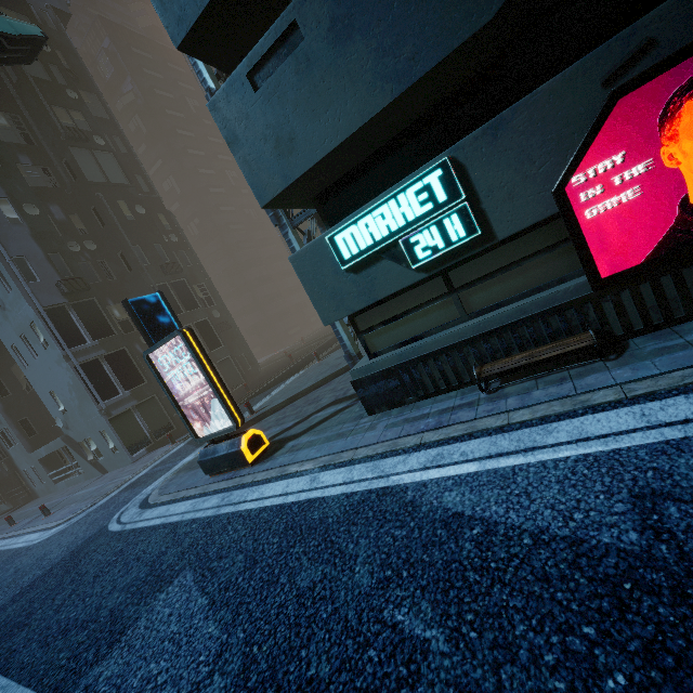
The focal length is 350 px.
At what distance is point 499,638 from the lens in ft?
7.32

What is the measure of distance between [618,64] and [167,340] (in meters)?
8.57

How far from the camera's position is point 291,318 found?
187 feet

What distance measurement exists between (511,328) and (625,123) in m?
2.78

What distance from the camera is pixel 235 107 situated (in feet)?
19.7

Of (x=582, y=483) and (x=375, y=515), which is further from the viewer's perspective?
(x=375, y=515)

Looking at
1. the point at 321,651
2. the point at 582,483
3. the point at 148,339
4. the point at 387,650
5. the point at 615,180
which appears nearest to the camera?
the point at 387,650

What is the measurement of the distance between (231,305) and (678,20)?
54.7m

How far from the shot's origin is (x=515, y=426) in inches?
171

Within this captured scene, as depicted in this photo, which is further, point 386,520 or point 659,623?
point 386,520

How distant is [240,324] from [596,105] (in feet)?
177

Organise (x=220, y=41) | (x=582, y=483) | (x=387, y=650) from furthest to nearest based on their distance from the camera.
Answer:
(x=220, y=41) > (x=582, y=483) > (x=387, y=650)

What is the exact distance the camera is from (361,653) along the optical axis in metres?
2.59

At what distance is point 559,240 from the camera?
505 centimetres

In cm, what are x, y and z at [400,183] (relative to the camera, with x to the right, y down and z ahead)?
(83, -251, 534)

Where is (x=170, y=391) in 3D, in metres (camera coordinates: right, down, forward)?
(-4.26, 1.09, 8.40)

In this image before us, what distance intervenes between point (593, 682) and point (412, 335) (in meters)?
5.06

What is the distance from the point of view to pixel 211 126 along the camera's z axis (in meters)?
56.8

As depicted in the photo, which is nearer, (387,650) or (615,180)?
(387,650)

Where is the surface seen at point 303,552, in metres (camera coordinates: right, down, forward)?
(-0.50, 2.40, 4.04)

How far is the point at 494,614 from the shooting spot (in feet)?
7.81

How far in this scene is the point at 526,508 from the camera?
3068mm

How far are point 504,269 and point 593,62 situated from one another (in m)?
2.55
